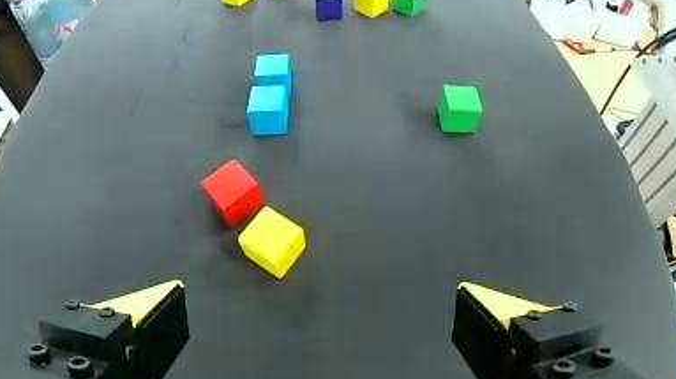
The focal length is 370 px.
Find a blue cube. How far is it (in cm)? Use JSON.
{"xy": [269, 104], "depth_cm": 30.1}
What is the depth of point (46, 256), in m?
0.249
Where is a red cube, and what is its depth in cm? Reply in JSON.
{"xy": [233, 189], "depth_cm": 25.5}
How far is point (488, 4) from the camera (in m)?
0.452
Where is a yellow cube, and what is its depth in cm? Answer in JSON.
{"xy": [272, 240], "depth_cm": 22.9}
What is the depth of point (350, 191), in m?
0.283
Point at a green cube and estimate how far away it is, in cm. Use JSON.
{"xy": [461, 104], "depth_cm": 29.5}
